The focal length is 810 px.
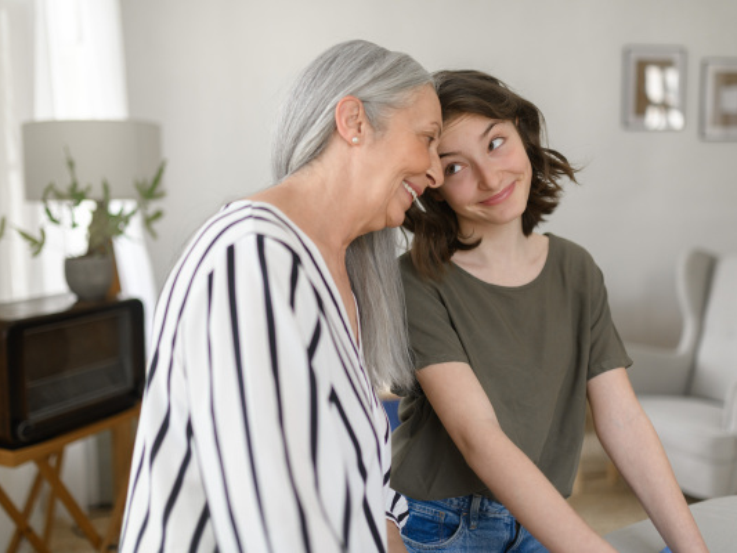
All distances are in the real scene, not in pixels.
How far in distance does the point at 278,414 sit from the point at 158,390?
156mm

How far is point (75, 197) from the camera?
243cm

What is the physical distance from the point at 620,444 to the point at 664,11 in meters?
3.80

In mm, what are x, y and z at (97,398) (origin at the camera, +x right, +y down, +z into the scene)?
(-833, 376, 2461)

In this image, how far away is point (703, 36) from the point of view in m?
4.55

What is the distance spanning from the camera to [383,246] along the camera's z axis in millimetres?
1277

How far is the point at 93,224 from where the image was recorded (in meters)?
2.58

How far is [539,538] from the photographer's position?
114cm

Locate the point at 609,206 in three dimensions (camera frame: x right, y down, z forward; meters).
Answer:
(1.35, -0.39, 4.54)

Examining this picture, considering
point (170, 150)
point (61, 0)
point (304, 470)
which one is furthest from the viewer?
point (170, 150)

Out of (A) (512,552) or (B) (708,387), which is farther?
(B) (708,387)

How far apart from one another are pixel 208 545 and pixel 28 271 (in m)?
2.60

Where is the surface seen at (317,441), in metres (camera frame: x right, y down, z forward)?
(-0.05, 0.16, 0.79)

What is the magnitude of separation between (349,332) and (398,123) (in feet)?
0.93

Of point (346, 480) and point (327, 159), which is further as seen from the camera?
point (327, 159)

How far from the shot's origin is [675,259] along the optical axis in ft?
15.4

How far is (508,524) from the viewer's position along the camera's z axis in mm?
1298

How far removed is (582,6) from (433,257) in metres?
3.58

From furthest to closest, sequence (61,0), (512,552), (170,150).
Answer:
(170,150) → (61,0) → (512,552)

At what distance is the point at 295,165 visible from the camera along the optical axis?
103cm

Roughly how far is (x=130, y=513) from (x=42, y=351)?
5.05 feet

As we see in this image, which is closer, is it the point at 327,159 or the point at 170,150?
the point at 327,159

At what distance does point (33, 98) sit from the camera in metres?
3.13
